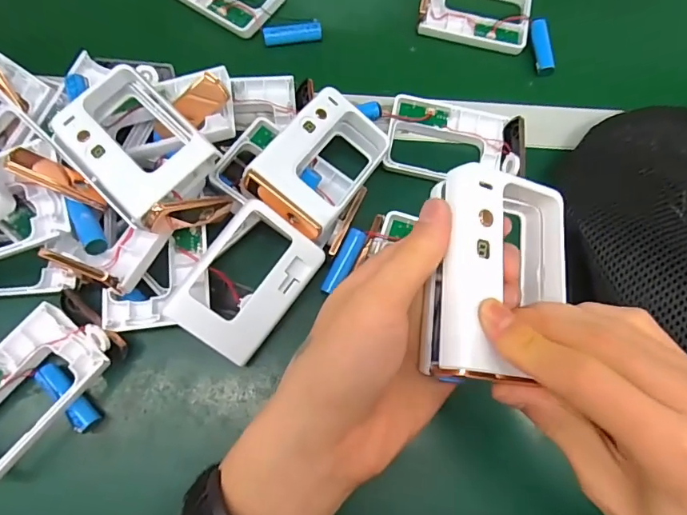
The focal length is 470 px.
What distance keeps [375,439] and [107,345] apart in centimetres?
20.2

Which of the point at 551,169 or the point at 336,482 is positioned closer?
the point at 336,482

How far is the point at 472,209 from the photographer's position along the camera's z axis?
0.21 m

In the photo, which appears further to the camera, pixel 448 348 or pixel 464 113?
pixel 464 113

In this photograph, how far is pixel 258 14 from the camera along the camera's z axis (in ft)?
1.33

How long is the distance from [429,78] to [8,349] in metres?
0.41

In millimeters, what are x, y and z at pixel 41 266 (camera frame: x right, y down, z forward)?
(-206, 6, 321)

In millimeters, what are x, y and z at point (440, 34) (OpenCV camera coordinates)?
(86, -198, 417)

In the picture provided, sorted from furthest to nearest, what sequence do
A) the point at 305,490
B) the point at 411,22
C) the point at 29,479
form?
the point at 411,22
the point at 29,479
the point at 305,490

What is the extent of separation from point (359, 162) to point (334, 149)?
2.2 cm

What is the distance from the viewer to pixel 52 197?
0.987 feet

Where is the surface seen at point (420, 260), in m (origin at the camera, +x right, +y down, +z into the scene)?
(0.034, 0.001, 0.205)

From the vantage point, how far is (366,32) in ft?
1.46

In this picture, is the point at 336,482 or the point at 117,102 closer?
the point at 336,482

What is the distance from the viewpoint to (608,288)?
0.30 metres

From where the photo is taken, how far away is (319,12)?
43.9 cm

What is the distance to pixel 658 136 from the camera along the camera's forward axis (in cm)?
36.0

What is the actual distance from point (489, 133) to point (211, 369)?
282 millimetres

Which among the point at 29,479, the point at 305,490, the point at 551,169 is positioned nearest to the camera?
the point at 305,490

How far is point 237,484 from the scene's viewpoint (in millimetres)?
210

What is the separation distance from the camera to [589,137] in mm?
367

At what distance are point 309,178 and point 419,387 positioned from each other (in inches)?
6.62

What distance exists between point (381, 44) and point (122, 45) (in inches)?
18.65
